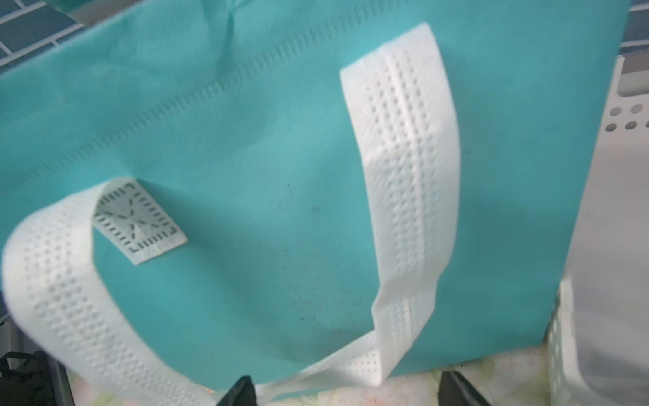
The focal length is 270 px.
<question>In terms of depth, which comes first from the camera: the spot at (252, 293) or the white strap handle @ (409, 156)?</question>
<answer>The white strap handle @ (409, 156).</answer>
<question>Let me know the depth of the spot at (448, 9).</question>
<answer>7.1 cm.</answer>
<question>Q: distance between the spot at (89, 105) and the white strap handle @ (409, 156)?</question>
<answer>9.3 cm.</answer>
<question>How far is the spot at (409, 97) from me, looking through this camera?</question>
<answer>6.8 cm.</answer>
